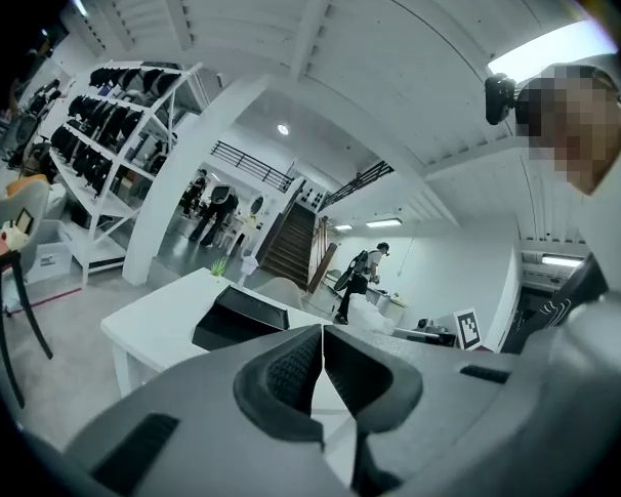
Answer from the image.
The z-distance from the camera to the spot at <410, 243> is 3.0 m.
The spot at <258, 300> sits 0.6 m from the camera.
Of the spot at <433, 148> and the spot at <406, 194>, the more remote from the camera is the spot at <406, 194>.
The spot at <333, 251> sits 3.5 m from the camera.
The actual distance between the spot at <446, 253> and the spot at <258, 300> is close to 3.0 m.
Seen from the camera, the spot at <446, 253> lies at a depth of 2.1 m.
From the lens, the spot at <423, 294> is about 2.2 m away.
